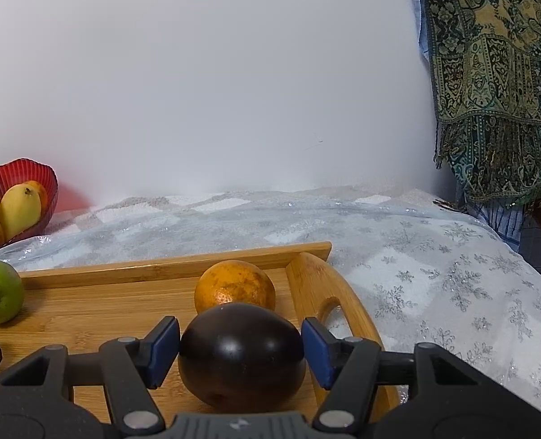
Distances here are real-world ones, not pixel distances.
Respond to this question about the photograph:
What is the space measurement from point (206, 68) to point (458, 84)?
1.464 ft

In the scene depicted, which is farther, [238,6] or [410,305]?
[238,6]

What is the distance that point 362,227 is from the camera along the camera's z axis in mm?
395

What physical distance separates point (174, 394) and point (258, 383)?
0.097 meters

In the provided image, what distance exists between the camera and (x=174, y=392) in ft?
0.582

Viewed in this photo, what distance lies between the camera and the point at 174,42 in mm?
506

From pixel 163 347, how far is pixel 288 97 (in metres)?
0.530

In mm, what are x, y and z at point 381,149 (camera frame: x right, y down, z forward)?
(213, -136, 610)

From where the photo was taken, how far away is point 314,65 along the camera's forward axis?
0.542m

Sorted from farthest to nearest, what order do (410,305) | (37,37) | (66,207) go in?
1. (66,207)
2. (37,37)
3. (410,305)

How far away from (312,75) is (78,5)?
17.93 inches

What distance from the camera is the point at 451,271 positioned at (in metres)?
0.295

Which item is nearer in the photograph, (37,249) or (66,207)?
(37,249)

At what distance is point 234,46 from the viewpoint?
0.519 m

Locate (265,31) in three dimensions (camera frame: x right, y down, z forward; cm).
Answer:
(-0.2, -32.4, 51.2)

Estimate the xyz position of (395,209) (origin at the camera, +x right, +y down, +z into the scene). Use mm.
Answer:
(172, -15, 437)

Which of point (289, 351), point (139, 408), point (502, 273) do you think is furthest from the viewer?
point (502, 273)

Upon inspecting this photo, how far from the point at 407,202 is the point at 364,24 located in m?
0.327

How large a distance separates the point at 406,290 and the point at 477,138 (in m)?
0.329

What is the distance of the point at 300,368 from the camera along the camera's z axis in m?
0.120

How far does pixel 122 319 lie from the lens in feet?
0.787

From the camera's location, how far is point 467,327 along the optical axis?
0.727 feet

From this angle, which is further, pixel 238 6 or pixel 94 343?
pixel 238 6
